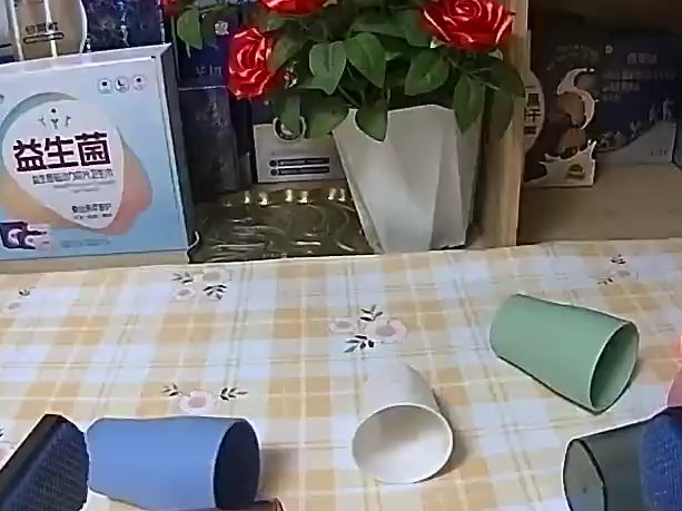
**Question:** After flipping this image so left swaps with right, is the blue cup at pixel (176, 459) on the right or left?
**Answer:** Right.

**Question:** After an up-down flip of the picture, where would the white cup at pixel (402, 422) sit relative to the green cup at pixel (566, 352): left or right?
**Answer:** Left.

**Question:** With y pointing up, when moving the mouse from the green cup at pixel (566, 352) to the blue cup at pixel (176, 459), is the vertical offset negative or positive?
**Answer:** Negative.

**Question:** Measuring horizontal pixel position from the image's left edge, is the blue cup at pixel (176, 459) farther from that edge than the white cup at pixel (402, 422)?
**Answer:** No.

